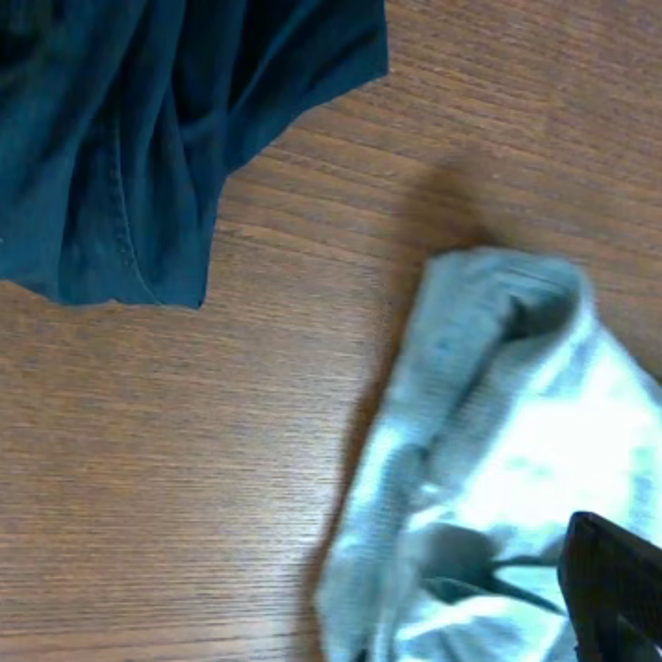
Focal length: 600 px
> how far ahead along the gripper direction is the cloth located at <529, 432>
Use a full sentence.
The cloth located at <529, 432> lies ahead of the gripper tips, along the gripper axis, by 10.3 cm.
> The cloth located at <529, 432> is to the right of the end effector, true? Return a boolean.
True
